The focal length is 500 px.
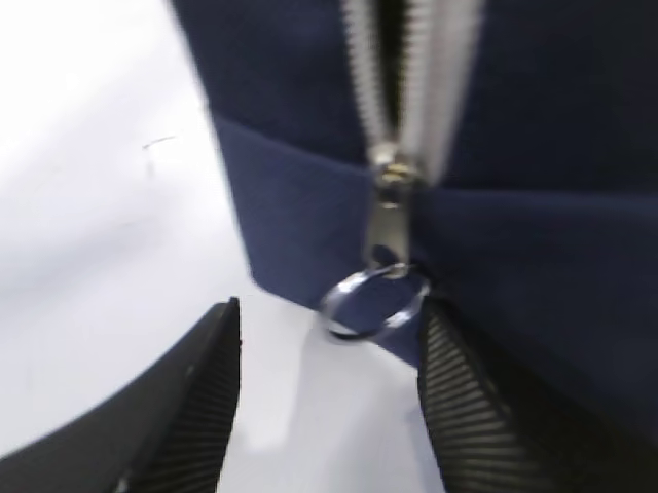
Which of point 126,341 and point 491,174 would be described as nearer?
point 491,174

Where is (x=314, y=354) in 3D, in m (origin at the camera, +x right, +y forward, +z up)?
(-0.006, 0.178, -0.045)

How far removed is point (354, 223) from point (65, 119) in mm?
261

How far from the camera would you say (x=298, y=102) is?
0.301 ft

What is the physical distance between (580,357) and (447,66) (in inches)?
2.97

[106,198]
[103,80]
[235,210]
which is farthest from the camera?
[103,80]

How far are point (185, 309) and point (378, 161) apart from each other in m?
0.13

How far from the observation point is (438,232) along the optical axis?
3.99 inches

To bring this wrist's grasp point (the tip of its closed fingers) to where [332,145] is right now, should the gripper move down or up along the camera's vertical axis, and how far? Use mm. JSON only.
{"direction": "up", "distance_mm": 41}

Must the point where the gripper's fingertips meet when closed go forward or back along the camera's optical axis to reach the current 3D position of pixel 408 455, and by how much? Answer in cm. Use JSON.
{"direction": "forward", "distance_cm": 3.1}

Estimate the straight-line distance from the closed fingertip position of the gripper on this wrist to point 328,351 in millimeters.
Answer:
60

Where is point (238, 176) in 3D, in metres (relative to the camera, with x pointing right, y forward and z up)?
(-0.023, 0.122, 0.013)

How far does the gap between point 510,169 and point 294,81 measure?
0.130ft

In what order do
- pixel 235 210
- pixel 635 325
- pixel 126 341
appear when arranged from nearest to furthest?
pixel 635 325 < pixel 235 210 < pixel 126 341

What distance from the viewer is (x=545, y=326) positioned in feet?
0.35

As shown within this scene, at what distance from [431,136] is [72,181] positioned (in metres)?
0.24

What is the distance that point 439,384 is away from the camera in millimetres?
102

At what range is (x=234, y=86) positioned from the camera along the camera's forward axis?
9.8 centimetres

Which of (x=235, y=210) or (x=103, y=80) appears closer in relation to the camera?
(x=235, y=210)

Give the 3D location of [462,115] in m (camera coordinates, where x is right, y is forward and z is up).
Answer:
(0.019, 0.075, 0.017)

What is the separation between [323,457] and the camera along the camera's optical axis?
0.15 meters

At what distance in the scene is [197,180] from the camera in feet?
0.82

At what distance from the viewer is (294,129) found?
0.10 meters

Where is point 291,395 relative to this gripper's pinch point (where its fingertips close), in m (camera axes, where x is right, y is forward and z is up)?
(-0.012, 0.048, -0.031)

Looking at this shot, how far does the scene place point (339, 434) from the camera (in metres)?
0.16

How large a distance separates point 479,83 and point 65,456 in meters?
0.07

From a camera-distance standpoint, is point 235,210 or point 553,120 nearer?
point 553,120
